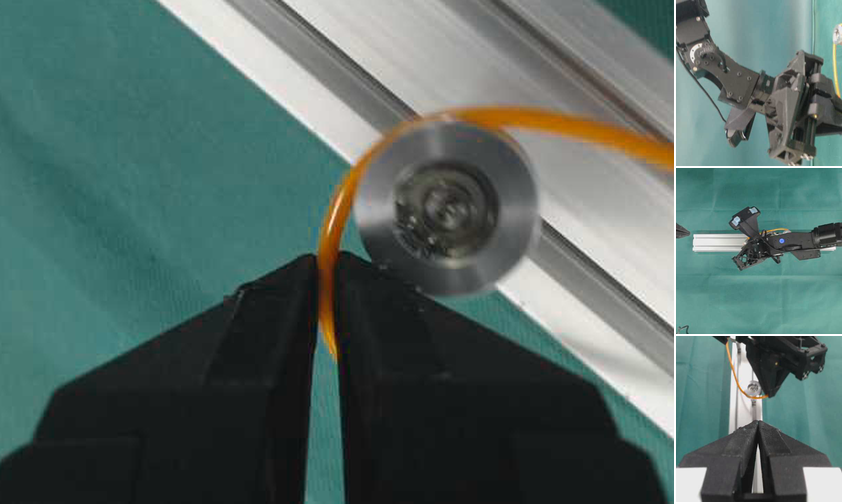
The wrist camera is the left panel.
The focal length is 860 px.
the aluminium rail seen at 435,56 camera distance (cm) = 18.2
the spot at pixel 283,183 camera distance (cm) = 22.8
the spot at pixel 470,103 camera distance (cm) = 18.3
